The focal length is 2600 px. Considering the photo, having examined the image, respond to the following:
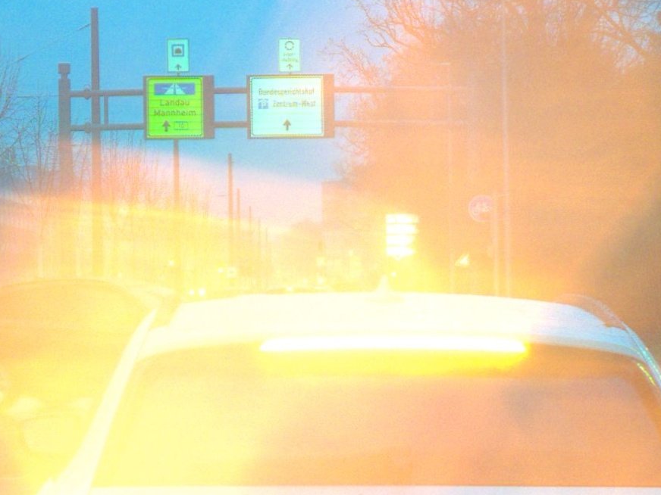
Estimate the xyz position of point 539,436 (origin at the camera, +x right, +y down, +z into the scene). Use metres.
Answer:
(0.42, 0.38, 5.23)

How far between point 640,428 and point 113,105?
2562 inches

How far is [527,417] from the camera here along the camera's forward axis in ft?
17.0

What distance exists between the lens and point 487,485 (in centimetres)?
519

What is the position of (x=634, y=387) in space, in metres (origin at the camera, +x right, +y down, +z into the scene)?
(0.60, 0.28, 5.14)

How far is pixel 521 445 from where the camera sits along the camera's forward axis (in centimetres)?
521

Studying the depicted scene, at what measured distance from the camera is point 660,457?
527 centimetres

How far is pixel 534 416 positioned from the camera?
5.16 meters

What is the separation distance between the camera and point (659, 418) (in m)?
5.24

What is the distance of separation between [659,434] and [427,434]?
1.52 ft

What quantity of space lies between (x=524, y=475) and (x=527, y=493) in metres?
0.04

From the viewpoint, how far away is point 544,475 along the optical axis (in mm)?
5188

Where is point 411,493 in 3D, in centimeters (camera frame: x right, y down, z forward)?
(16, 49, 519)

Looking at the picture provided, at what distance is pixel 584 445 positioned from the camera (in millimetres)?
5199

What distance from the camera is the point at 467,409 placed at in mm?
5226

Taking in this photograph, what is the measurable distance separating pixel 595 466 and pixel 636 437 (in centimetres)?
10
